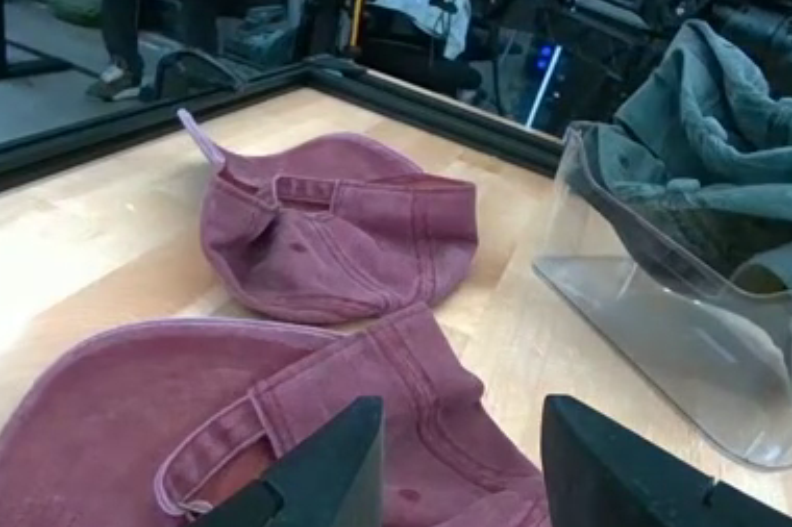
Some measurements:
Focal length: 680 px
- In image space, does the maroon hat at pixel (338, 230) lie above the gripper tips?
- Yes.
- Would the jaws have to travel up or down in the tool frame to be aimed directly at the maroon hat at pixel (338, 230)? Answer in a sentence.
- To aim directly at the maroon hat at pixel (338, 230), the end effector must shift, in its own frame, down.
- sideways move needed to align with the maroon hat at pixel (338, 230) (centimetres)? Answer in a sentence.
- Taken left-right from the claw, the maroon hat at pixel (338, 230) is located 5.5 centimetres left.
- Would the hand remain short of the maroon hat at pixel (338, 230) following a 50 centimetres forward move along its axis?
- no
